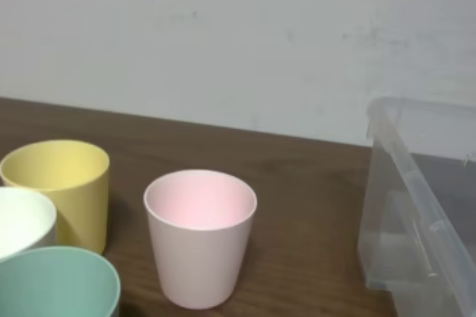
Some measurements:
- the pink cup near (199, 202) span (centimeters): 10.3
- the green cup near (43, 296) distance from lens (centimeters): 25.4
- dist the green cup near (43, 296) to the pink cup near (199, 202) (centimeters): 13.0
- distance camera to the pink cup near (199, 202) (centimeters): 34.2
